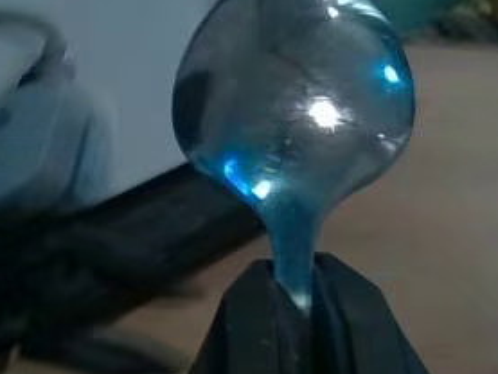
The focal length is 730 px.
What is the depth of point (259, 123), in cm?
11.7
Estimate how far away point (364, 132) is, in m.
0.118
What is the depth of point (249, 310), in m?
0.085
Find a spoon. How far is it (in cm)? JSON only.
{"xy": [293, 103], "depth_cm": 11.7}
